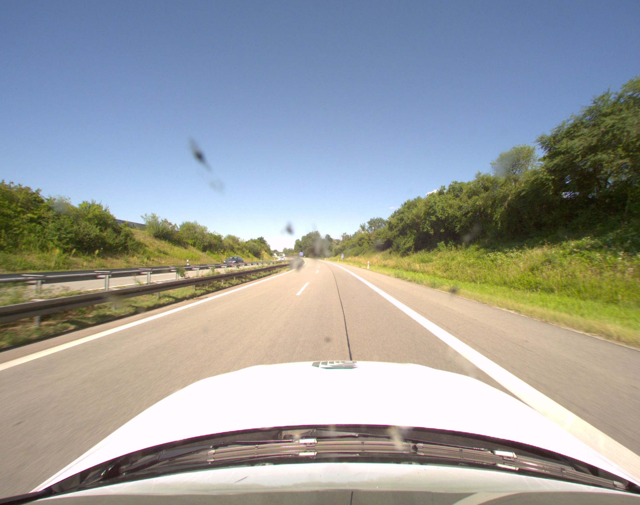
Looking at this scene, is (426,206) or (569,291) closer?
(569,291)

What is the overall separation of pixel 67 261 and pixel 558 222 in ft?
123

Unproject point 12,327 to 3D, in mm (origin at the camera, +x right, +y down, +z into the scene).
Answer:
(-6241, 1521, 5835)

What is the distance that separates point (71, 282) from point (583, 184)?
24200mm

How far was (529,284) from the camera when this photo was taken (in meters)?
12.2

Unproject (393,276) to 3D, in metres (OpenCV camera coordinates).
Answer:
(6.03, 1.94, 22.20)

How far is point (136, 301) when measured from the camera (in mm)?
9309

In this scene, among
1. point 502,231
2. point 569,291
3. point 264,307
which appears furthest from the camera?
point 502,231

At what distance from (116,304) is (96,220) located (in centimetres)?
3027

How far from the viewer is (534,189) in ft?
51.5

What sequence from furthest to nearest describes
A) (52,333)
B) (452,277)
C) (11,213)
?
(11,213) > (452,277) > (52,333)

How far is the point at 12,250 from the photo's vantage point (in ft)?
72.0

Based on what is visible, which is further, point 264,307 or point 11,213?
point 11,213

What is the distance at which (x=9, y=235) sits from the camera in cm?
2248

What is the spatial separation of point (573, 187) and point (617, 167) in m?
5.47

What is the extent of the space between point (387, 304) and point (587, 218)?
13.6 meters

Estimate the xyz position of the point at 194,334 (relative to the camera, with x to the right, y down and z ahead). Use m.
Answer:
(-2.63, 1.71, 5.88)

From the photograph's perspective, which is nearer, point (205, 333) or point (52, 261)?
point (205, 333)

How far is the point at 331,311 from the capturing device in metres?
7.89

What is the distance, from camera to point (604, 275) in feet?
30.5

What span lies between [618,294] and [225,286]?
16.4 meters

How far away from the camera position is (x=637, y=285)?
812 cm

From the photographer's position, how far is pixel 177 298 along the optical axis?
10.8m
